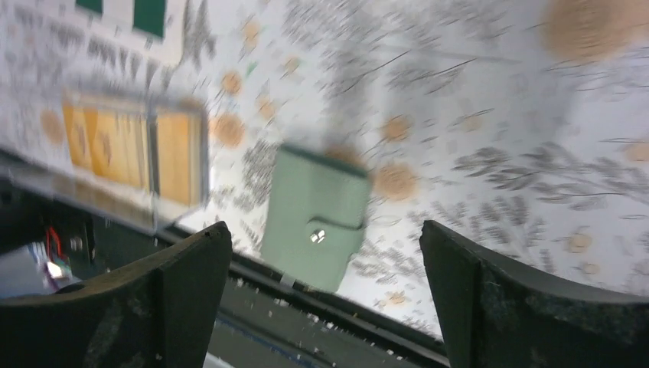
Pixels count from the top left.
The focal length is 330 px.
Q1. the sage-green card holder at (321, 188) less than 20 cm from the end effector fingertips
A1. Yes

